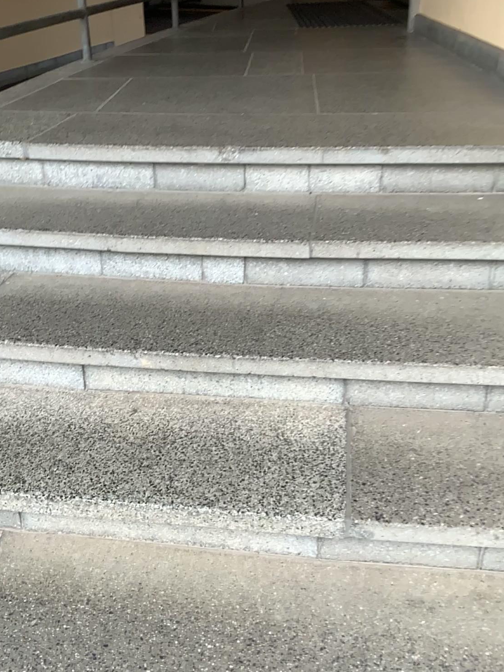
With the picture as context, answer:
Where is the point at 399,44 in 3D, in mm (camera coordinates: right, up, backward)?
(787, 1549, -3806)

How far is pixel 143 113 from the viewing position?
2.38 m

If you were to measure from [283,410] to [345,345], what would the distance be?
0.65ft

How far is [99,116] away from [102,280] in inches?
31.1

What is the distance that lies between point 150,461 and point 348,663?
1.74ft

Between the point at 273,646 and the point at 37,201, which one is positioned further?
the point at 37,201

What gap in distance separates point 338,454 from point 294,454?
0.30 ft

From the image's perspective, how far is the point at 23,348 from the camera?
1.67 meters

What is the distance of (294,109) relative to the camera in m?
2.35

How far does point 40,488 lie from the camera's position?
145 cm

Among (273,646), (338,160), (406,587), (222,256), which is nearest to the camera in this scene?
(273,646)

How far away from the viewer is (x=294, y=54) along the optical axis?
3.54 meters

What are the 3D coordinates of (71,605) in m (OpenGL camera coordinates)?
(-0.33, -0.50, -1.36)

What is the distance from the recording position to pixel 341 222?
1813 mm

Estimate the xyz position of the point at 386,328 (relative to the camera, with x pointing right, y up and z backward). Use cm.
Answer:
(31, 2, -169)

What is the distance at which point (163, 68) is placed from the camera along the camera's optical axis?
3292 mm

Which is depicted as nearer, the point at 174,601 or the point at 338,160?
the point at 174,601

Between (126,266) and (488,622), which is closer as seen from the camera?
(488,622)

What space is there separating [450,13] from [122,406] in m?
2.55

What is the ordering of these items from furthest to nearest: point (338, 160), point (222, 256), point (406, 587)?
point (338, 160) → point (222, 256) → point (406, 587)

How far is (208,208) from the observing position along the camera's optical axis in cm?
192

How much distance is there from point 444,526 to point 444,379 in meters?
0.34

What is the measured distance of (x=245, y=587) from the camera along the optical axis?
1.40m
